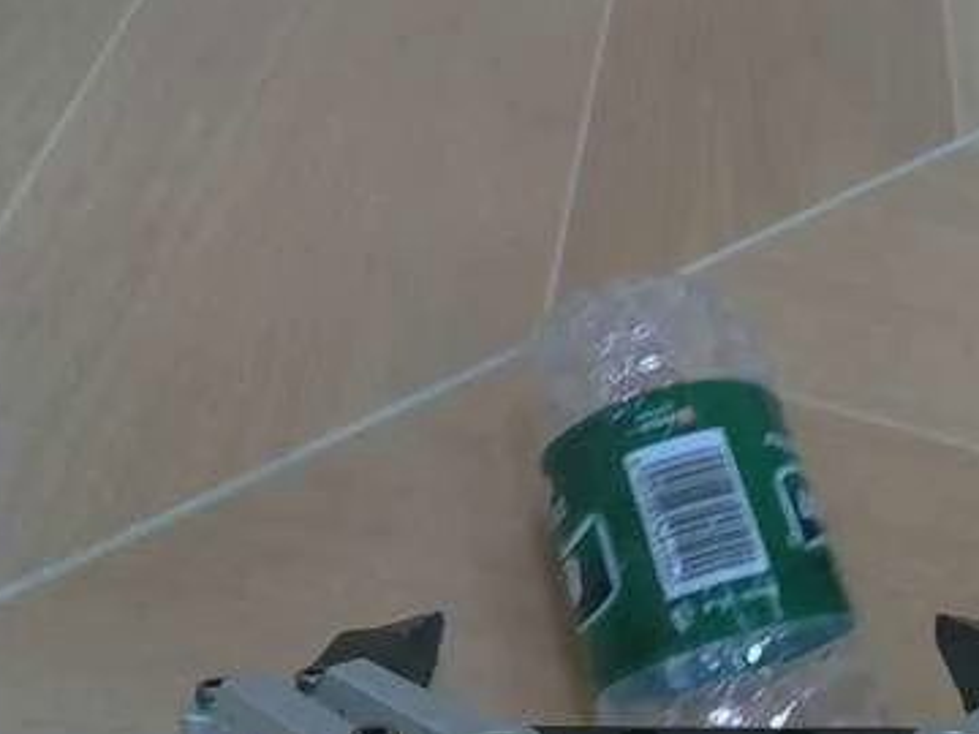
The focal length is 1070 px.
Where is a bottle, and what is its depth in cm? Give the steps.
Pixel: (692, 545)
Edges: (559, 552), (806, 487)
Span in the image = sqrt((806 - 559)**2 + (552 - 487)**2) = 255 px
True span ~ 5.6 cm
Depth = focal length * true span / span in the image = 1070 * 5.6 / 255 = 23.5 cm
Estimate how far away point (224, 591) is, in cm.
24.3
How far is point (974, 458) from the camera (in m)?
0.326
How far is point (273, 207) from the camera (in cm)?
29.9
